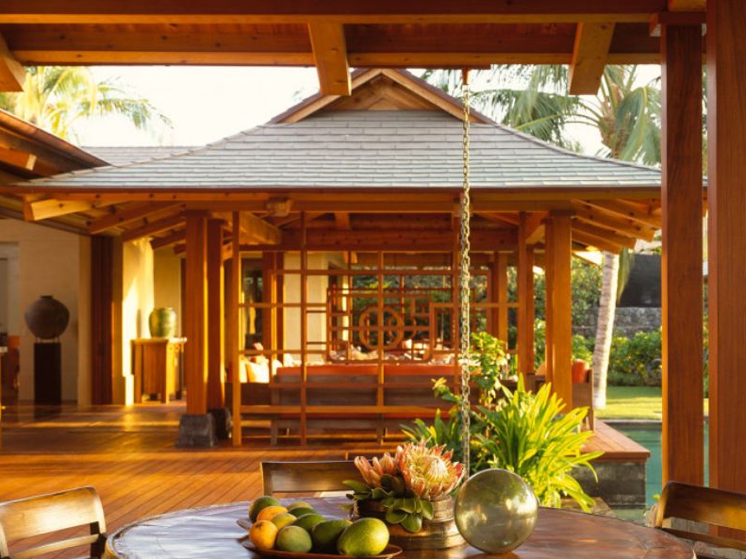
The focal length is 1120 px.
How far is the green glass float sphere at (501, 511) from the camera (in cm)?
246.3
